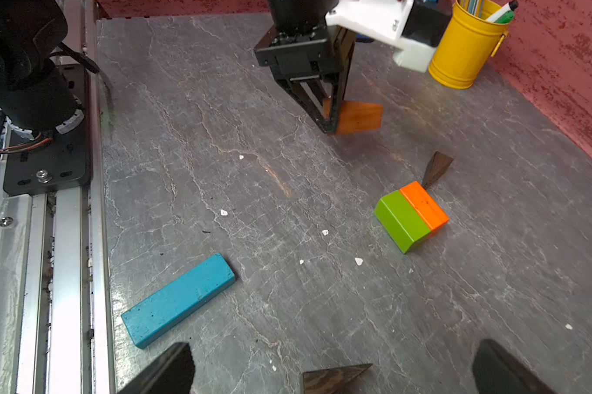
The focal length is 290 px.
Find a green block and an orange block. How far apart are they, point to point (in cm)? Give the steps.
Green block: pixel (396, 214), depth ≈ 33.2 cm
Orange block: pixel (420, 199), depth ≈ 34.9 cm
Difference across the image ≈ 3.5 cm
Depth difference = 34.9 - 33.2 = 1.7 cm
Distance = √(difference across the image² + depth difference²) = √(3.5² + 1.7²) = 3.9 cm
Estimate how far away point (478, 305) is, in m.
0.32
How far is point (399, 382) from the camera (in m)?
0.27
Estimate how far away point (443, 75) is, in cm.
54.5
